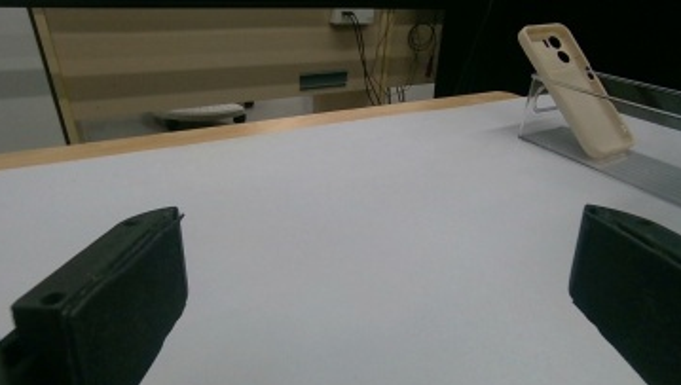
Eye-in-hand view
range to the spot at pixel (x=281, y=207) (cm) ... 32
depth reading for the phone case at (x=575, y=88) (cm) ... 44
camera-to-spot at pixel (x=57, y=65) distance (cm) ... 118
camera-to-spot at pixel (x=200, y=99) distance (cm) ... 144
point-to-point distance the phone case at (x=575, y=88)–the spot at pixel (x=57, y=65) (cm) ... 133
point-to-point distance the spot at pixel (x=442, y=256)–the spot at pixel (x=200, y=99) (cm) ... 134
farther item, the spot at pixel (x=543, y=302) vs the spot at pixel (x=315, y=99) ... spot at pixel (x=315, y=99)
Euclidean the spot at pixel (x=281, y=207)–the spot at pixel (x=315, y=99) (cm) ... 161
